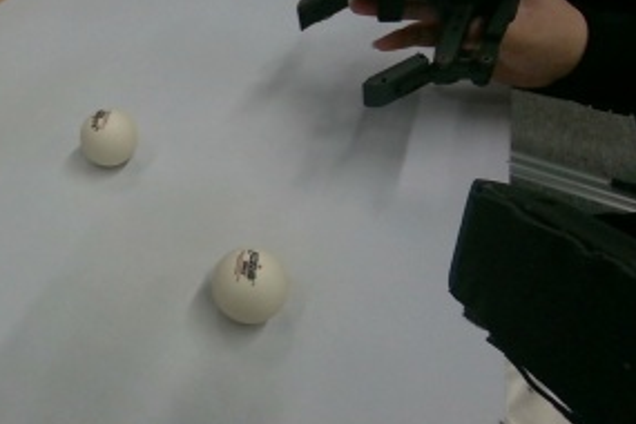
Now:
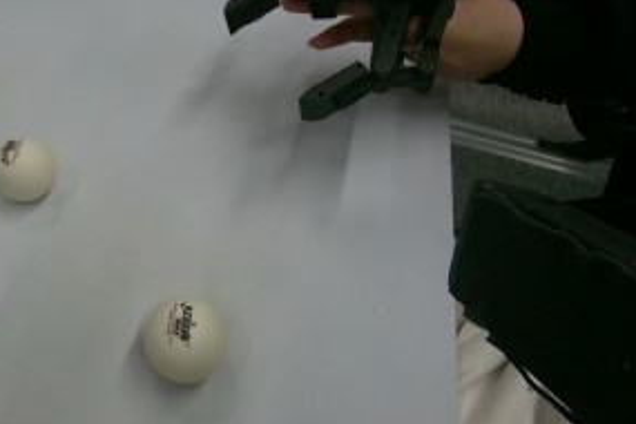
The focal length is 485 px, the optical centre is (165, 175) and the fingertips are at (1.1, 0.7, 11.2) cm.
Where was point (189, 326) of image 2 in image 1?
[255, 268]
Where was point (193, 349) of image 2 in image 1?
[257, 288]
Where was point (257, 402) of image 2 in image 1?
[312, 349]
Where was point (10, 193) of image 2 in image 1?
[96, 157]
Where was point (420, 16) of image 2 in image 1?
[482, 16]
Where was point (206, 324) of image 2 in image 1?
[270, 268]
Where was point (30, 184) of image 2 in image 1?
[116, 149]
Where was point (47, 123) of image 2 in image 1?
[129, 104]
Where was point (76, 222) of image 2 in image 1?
[152, 186]
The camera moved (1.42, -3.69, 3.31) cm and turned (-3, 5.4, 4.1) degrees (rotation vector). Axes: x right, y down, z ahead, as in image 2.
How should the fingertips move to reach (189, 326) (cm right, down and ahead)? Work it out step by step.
Same point in image 1: (255, 268)
Lens distortion: small
Corrected for the turn = (255, 268) rotated by (3, -5.4, -4.1) degrees = (213, 236)
Parallax in y = 236 − 326 = -90 px
Pixels from centre = 236 − 175 = 61 px
Depth = (focal length × move down − pixels from centre × move ahead) ÷ parallax = (485 × (-3.69) − 61 × 3.31) ÷ (-90) = (-1789.65 − 201.91) ÷ (-90) = -1991.56 ÷ (-90) = 22.1 cm
Right of the camera = (x − centre x) × depth ÷ focal length = (189 − 165) × 22.1 ÷ 485 = 1.1 cm
Down from the camera = (y − centre y) × depth ÷ focal length = (326 − 175) × 22.1 ÷ 485 = 6.9 cm
Offset = (right, down, depth) − fingertips = (1.1, 6.9, 22.1) − (1.1, 0.7, 11.2) = (0.0, 6.2, 10.9) cm
If I closed now, would that point be between the fingertips? no
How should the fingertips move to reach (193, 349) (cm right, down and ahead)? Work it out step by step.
Same point in image 1: (257, 288)
Lens distortion: small
Corrected for the turn = (257, 288) rotated by (3, -5.4, -4.1) degrees = (216, 255)
Parallax in y = 255 − 349 = -94 px
Pixels from centre = 255 − 175 = 80 px
Depth = (focal length × move down − pixels from centre × move ahead) ÷ parallax = (485 × (-3.69) − 80 × 3.31) ÷ (-94) = (-1789.65 − 264.8) ÷ (-94) = -2054.45 ÷ (-94) = 21.9 cm
Right of the camera = (x − centre x) × depth ÷ focal length = (193 − 165) × 21.9 ÷ 485 = 1.3 cm
Down from the camera = (y − centre y) × depth ÷ focal length = (349 − 175) × 21.9 ÷ 485 = 7.9 cm
Offset = (right, down, depth) − fingertips = (1.3, 7.9, 21.9) − (1.1, 0.7, 11.2) = (0.2, 7.2, 10.7) cm
If I closed now, would that point be between the fingertips? no
